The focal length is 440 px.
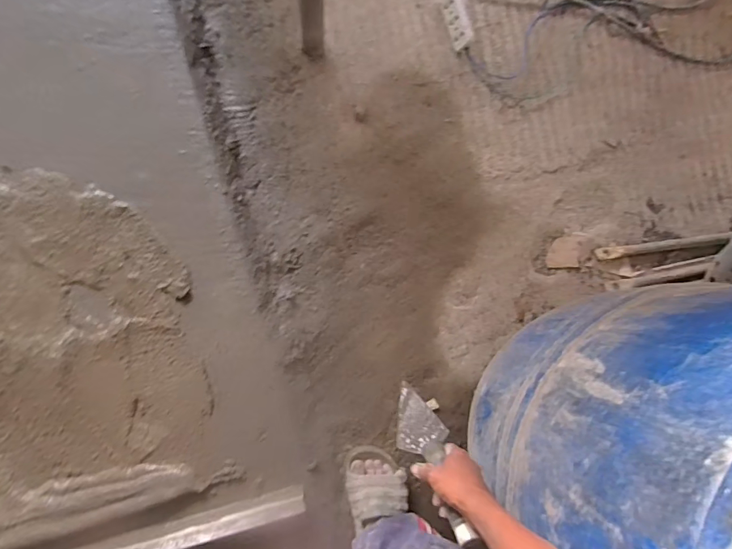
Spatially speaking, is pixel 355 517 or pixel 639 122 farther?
pixel 639 122

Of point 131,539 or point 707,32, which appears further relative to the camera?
point 707,32

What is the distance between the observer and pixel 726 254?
92.2 centimetres

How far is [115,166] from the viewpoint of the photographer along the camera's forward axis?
778mm

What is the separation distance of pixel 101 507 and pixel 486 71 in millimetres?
1110

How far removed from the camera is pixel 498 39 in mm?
954

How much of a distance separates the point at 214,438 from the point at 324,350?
0.252 meters

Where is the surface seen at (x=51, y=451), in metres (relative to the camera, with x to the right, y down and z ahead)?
(-0.539, 0.306, 0.741)

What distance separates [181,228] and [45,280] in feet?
0.781

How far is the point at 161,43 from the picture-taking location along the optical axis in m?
0.803

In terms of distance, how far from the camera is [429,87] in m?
0.933

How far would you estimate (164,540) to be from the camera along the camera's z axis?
711mm

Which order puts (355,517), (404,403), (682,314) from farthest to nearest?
(355,517) > (404,403) > (682,314)

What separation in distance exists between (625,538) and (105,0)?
1078mm

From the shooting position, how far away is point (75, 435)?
0.746 meters

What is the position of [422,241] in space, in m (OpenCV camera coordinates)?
(0.116, -0.066, 0.895)

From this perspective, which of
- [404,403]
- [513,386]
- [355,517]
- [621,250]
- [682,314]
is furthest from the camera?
[621,250]

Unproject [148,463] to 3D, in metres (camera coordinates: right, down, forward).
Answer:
(-0.379, 0.331, 0.749)

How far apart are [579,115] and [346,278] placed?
0.628 meters

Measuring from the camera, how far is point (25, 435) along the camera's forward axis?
0.731m

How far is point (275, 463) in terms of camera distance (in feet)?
2.588

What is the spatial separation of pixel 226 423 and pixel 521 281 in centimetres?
64.9
